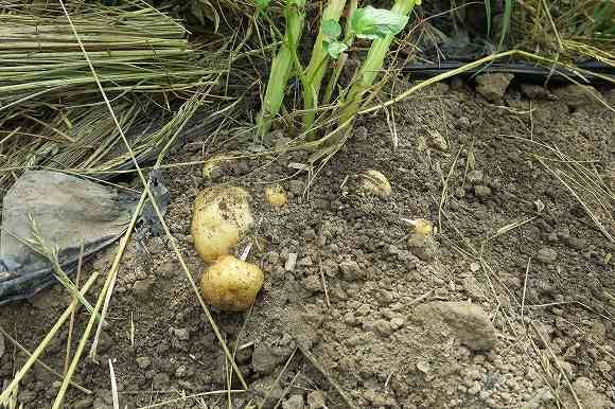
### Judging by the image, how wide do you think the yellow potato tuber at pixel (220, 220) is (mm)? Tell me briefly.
About 61 millimeters.

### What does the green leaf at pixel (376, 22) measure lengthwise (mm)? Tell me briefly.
It measures roughly 61 millimeters.

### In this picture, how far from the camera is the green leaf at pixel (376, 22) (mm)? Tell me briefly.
Close to 1027 millimeters.

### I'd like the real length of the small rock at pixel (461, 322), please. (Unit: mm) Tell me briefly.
That's around 84 millimeters.

